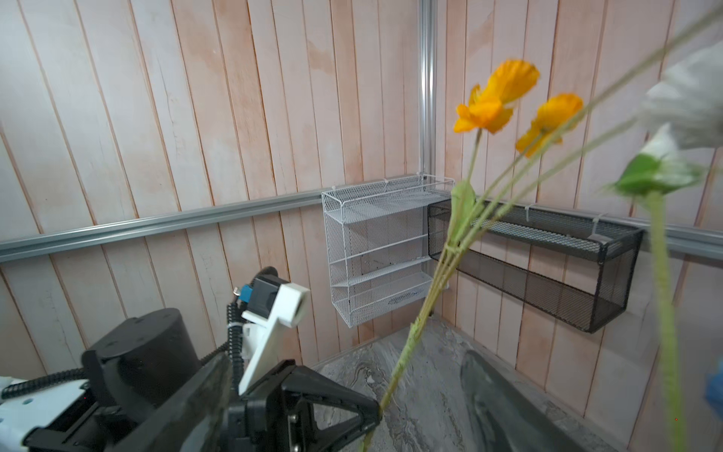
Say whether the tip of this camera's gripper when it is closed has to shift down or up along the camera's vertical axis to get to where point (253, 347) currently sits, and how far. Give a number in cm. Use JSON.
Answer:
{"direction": "down", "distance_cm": 5.4}

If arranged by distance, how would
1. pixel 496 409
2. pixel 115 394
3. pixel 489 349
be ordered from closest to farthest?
pixel 496 409, pixel 115 394, pixel 489 349

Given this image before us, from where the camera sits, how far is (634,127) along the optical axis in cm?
39.7

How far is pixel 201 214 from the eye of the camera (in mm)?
533

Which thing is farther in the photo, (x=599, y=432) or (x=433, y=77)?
(x=433, y=77)

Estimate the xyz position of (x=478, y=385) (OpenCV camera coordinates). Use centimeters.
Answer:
(4.4, 5.0, 8.2)

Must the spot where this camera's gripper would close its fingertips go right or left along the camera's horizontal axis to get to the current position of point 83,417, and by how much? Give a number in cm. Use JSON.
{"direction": "left", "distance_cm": 22.7}

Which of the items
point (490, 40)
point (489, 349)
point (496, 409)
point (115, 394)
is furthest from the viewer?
point (489, 349)

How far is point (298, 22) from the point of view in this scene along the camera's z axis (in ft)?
1.854

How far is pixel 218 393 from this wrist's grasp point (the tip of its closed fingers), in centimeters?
4.2

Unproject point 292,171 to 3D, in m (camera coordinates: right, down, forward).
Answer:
(-0.127, -0.116, 0.618)

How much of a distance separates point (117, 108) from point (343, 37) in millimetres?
495

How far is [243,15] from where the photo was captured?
521 millimetres

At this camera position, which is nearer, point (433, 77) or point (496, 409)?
point (496, 409)

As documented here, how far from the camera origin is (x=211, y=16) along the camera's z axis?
1.638ft

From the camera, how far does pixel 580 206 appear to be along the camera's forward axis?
471mm

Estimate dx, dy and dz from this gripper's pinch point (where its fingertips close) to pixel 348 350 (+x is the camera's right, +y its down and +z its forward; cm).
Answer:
(1.5, 31.5, 67.1)

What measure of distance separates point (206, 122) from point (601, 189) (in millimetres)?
759

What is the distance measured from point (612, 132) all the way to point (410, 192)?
0.382m

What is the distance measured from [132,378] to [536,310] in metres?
0.714

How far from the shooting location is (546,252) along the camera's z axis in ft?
1.758

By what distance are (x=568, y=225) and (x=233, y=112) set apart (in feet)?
2.190

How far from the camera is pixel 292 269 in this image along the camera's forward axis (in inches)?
26.14

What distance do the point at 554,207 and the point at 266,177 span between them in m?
0.614

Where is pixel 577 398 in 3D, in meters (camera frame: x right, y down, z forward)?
(0.485, 0.344, 0.522)

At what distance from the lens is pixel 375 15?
24.86 inches
